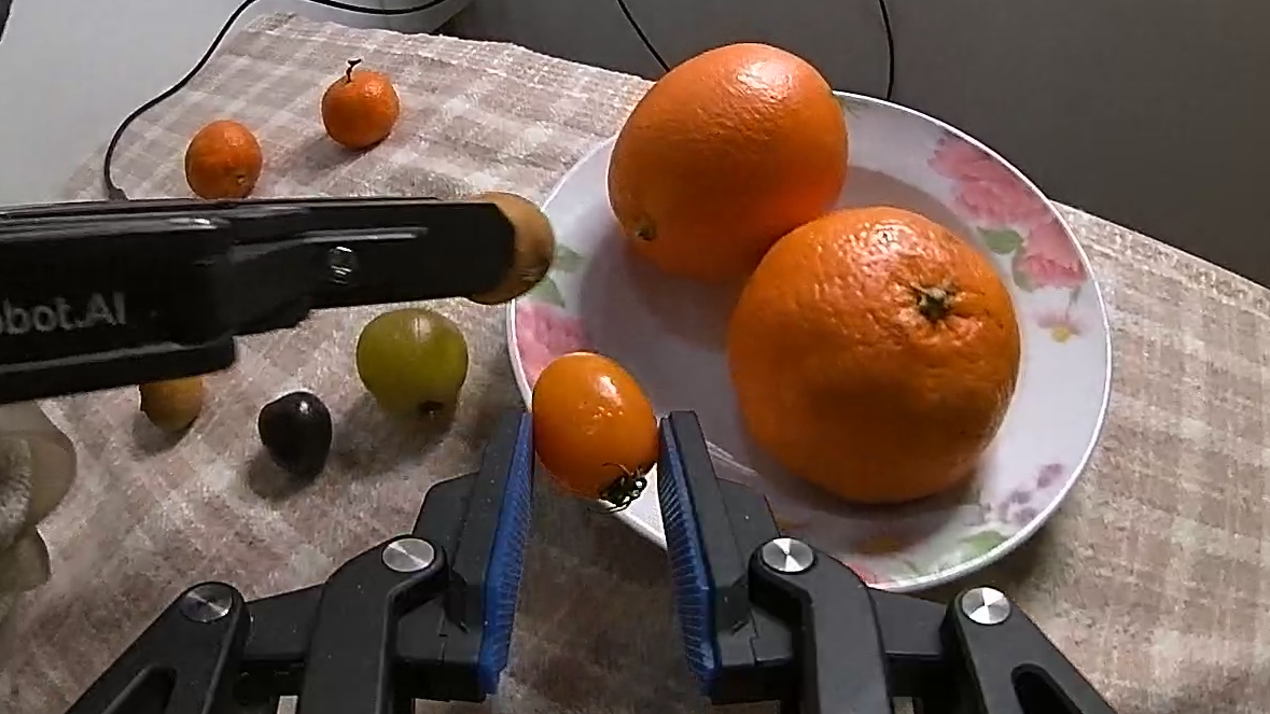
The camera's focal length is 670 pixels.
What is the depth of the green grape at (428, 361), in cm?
19.9
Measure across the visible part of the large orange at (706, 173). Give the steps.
Actual size ≈ 7.2 cm
Endpoints: (627, 237), (823, 79)
Size in the image = √((823 − 627)² + (237 − 79)²) = 252 px
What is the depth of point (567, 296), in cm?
19.3
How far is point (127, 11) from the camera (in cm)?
35.6
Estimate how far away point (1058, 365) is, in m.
0.15
